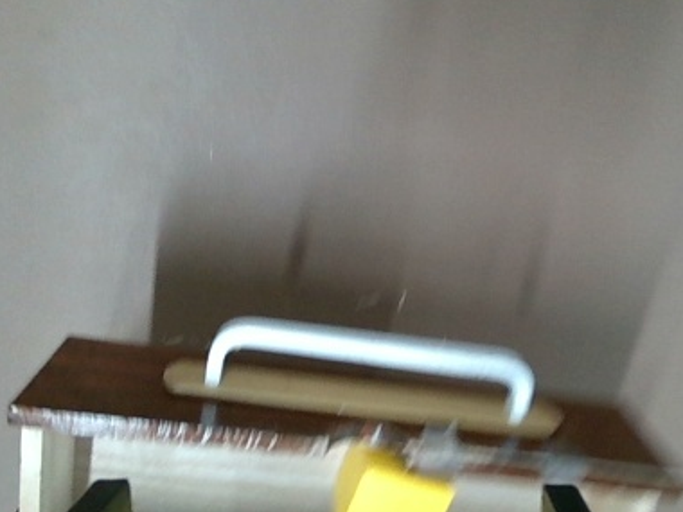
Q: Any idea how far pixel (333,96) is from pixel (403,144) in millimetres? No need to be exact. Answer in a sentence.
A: It's about 57 millimetres.
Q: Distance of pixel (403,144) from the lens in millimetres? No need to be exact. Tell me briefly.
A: 473 millimetres.
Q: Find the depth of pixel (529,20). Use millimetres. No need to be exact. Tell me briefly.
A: Approximately 446 millimetres.
